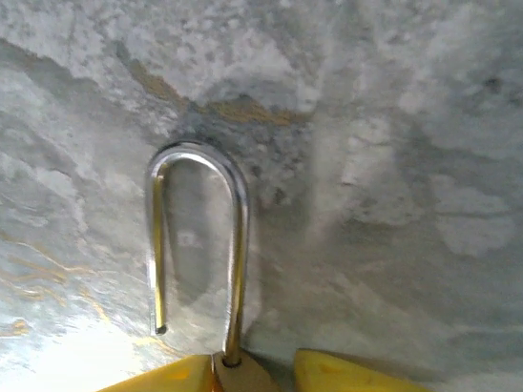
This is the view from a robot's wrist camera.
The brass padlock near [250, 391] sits 0.7 cm from the gripper's fingertips.
